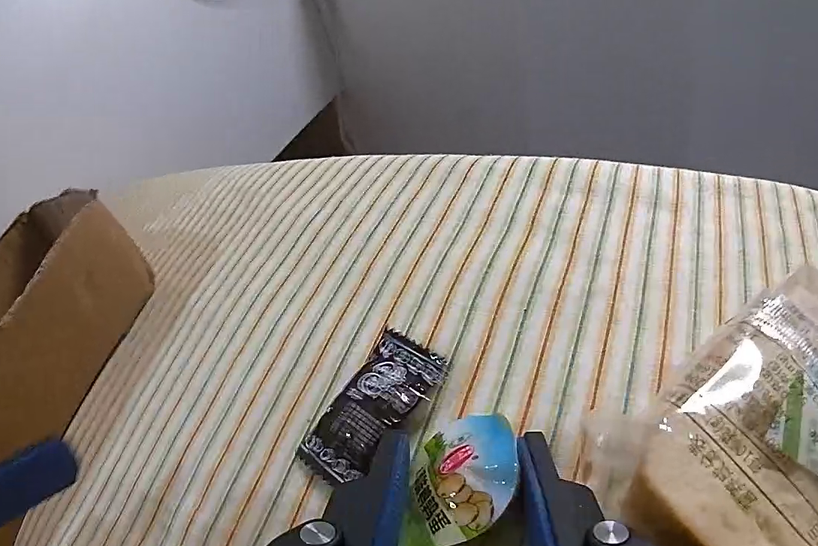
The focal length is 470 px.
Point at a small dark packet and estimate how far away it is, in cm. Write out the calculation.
Location: (402, 372)
Opposite edges: (323, 477), (421, 346)
Size in pixels = √((421 - 323)² + (477 - 346)²) = 164 px
Physical size ≈ 5.0 cm
Depth = focal length × physical size / size in pixels = 470 × 5.0 / 164 = 14.3 cm
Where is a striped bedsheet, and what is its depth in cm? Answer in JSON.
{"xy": [560, 284], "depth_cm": 15.6}
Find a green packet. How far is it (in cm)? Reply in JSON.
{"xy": [464, 468], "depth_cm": 10.5}
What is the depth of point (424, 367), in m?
0.14
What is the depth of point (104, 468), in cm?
14.6
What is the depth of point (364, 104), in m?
0.68
